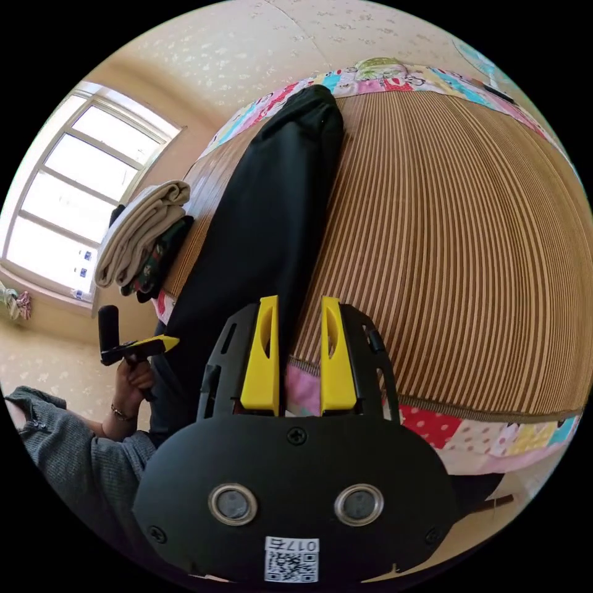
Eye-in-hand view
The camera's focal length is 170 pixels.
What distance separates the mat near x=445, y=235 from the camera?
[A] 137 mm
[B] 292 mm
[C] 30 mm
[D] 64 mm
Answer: A
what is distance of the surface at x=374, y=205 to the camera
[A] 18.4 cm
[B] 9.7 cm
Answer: A
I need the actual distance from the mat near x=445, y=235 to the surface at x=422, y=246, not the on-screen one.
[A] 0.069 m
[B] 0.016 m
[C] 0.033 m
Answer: C
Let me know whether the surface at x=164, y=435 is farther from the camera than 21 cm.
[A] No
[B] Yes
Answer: B
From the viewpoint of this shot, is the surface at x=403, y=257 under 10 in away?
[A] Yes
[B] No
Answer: A
